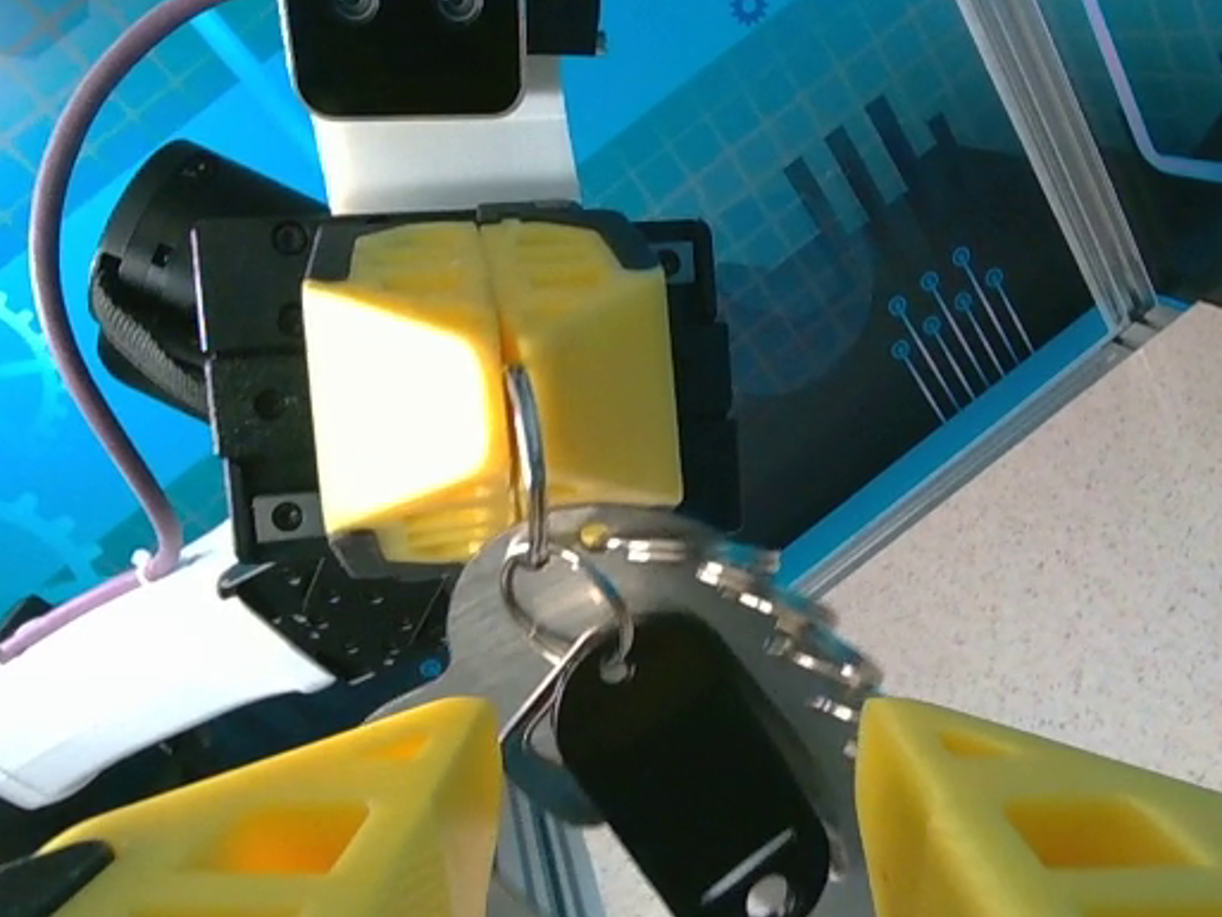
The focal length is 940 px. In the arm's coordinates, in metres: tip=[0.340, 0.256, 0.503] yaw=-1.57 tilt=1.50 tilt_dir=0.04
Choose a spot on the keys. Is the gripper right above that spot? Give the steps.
Keys: pixel (699, 794)
Going straight down, the gripper lands at: (807, 883)
Offset right in the image ≈ -0.008 m
Offset up in the image ≈ 0.007 m
Image right, in the arm's axes = (cos(yaw), sin(yaw)) = (cos(-1.57), sin(-1.57)) = (0.001, -1.000)
Image up, in the arm's axes = (-sin(yaw), cos(yaw)) = (1.000, 0.001)
Move = offset right × image right + offset up × image up = -0.008 × (0.001, -1.000) + 0.007 × (1.000, 0.001) = (0.007, 0.008) m
Goal = tip + move = (0.340, 0.256) + (0.007, 0.008) = (0.347, 0.264) m
Length of the move = √(0.007² + 0.008²) = 0.011 m
Lined up (within 0.02 m)? 0.011 < 0.02, so yes
